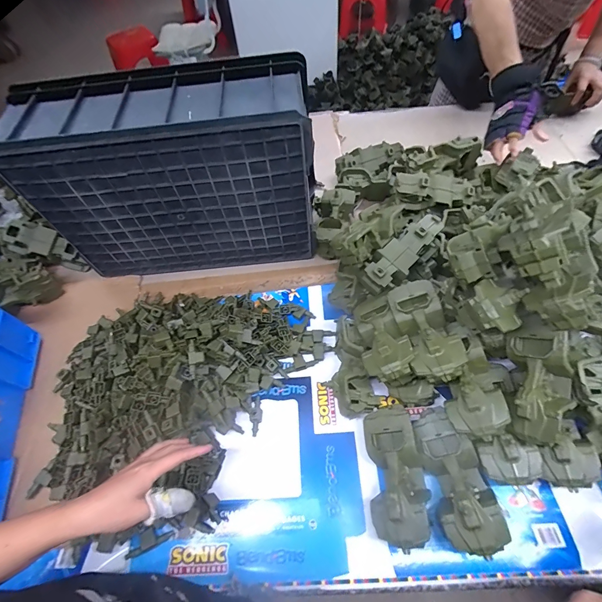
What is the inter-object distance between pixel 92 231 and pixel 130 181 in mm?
160

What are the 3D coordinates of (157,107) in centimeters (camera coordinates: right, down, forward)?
(-22.1, -29.8, 50.2)

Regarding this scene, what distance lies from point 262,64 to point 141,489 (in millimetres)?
630

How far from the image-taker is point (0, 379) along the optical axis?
57.8 cm

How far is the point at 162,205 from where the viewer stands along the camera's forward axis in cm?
58.6

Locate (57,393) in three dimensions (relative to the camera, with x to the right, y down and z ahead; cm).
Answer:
(-46.3, 17.5, 62.7)

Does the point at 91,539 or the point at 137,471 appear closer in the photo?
the point at 137,471

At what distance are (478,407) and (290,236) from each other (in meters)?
0.45

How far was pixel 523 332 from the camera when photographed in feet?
1.60

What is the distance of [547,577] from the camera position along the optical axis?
0.45 m

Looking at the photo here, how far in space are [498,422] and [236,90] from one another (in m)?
0.63

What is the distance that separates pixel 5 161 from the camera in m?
0.51

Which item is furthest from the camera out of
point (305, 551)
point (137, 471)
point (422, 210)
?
point (422, 210)

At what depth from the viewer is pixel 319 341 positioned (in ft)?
2.14

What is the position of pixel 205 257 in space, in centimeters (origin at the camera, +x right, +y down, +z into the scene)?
(-21.4, -9.8, 73.6)

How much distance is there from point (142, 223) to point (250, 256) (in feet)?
0.75

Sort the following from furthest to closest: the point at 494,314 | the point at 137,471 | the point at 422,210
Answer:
the point at 422,210
the point at 494,314
the point at 137,471

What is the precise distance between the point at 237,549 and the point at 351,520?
0.577ft

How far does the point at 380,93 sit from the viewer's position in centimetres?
217.8

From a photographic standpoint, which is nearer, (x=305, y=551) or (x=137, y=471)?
(x=137, y=471)

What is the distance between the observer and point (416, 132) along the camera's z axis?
40.60 inches

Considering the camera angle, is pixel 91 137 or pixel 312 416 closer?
pixel 91 137

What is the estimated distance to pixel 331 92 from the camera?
86.10 inches
